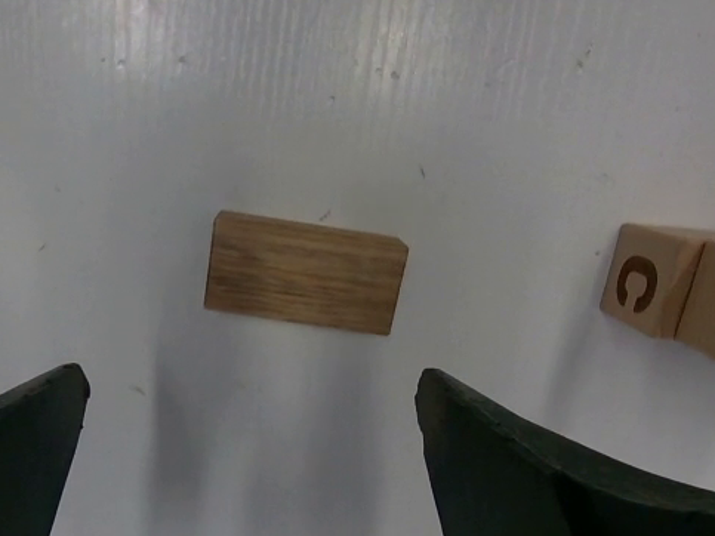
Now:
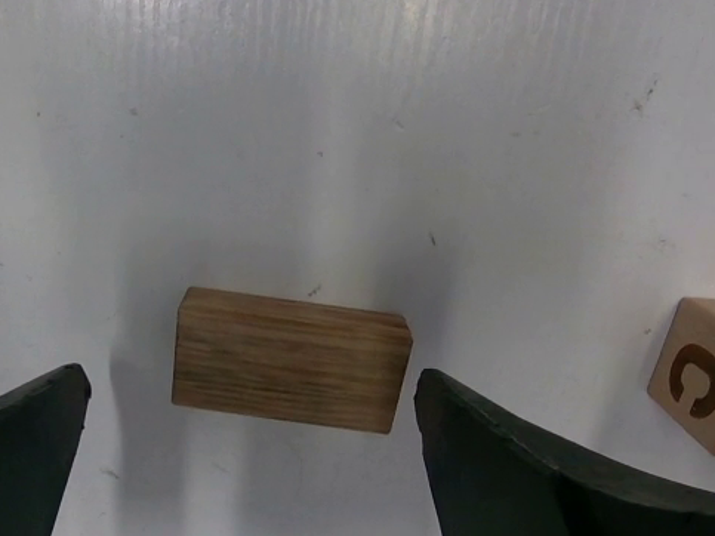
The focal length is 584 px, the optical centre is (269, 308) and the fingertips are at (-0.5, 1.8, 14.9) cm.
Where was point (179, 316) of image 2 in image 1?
[215, 226]
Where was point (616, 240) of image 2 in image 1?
[568, 174]
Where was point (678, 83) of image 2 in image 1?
[609, 45]
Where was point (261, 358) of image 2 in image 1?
[282, 264]
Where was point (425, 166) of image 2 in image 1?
[416, 110]
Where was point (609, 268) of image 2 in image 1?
[563, 198]
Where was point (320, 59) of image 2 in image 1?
[334, 21]
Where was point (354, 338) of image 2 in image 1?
[360, 246]
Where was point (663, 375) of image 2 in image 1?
[612, 287]
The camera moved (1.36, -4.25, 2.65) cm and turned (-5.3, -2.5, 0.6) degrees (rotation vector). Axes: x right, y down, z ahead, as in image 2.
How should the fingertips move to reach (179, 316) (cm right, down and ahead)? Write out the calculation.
Match in image 1: (215, 226)
Lens distortion: small
Corrected for the turn = (215, 226) rotated by (5.3, 2.5, -0.6) degrees = (239, 171)
Parallax in y = 171 − 316 = -145 px
Pixels from centre = 171 − 308 = -137 px
Depth = (focal length × move down − pixels from centre × move ahead) ÷ parallax = (584 × (-4.25) − (-137) × 2.65) ÷ (-145) = (-2482 − (-363.05)) ÷ (-145) = -2118.95 ÷ (-145) = 14.6 cm
Right of the camera = (x − centre x) × depth ÷ focal length = (179 − 269) × 14.6 ÷ 584 = -2.2 cm
Down from the camera = (y − centre y) × depth ÷ focal length = (316 − 308) × 14.6 ÷ 584 = 0.2 cm
Offset = (right, down, depth) − fingertips = (-2.2, 0.2, 14.6) − (-0.5, 1.8, 14.9) = (-1.7, -1.6, -0.3) cm
Is that point where the fingertips would close? maybe
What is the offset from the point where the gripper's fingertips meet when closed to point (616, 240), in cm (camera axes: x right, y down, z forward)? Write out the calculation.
Match in image 1: (568, 174)
Lens distortion: small
Corrected for the turn = (568, 174) rotated by (5.3, 2.5, -0.6) degrees = (608, 108)
Parallax in y = 108 − 240 = -132 px
Pixels from centre = 108 − 308 = -200 px
Depth = (focal length × move down − pixels from centre × move ahead) ÷ parallax = (584 × (-4.25) − (-200) × 2.65) ÷ (-132) = (-2482 − (-530)) ÷ (-132) = -1952 ÷ (-132) = 14.8 cm
Right of the camera = (x − centre x) × depth ÷ focal length = (616 − 269) × 14.8 ÷ 584 = 8.8 cm
Down from the camera = (y − centre y) × depth ÷ focal length = (240 − 308) × 14.8 ÷ 584 = -1.7 cm
Offset = (right, down, depth) − fingertips = (8.8, -1.7, 14.8) − (-0.5, 1.8, 14.9) = (9.3, -3.5, -0.1) cm
Is that point where the fingertips would close? no
